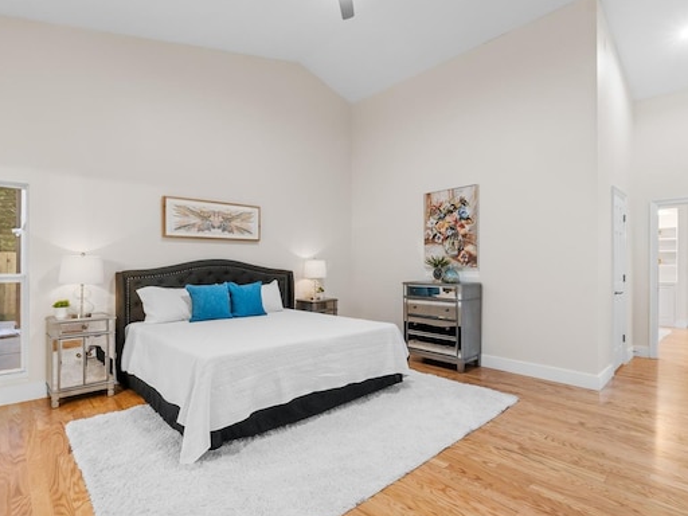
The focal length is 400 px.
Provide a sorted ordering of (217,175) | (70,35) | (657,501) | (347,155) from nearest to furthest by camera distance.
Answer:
(657,501), (70,35), (217,175), (347,155)

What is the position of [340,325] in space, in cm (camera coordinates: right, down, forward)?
(-3, 63, 372)

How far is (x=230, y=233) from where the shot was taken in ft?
16.5

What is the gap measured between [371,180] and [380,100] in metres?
1.20

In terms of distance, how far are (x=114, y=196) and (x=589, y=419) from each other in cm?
480

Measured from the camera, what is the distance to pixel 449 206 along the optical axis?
198 inches

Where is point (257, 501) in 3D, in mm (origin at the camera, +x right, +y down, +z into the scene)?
(-441, 1240, 2063)

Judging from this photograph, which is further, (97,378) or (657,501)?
(97,378)

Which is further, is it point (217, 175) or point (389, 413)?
point (217, 175)

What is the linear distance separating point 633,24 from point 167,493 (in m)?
5.72

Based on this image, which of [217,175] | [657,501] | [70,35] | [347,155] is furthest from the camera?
[347,155]

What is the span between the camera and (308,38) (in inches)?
196

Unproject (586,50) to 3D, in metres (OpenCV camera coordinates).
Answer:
(2.34, -2.01, 3.83)

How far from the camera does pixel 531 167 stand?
4.27 metres

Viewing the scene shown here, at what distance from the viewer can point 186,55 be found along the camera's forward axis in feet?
15.4

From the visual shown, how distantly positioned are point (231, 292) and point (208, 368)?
1.99m

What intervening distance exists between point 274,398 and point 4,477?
1566mm

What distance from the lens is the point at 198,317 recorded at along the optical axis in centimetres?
408

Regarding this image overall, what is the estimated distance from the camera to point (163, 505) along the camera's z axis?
2.03m

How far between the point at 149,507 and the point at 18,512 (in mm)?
651

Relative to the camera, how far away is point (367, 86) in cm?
595

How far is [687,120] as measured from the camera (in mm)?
4951

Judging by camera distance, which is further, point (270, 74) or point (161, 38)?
point (270, 74)
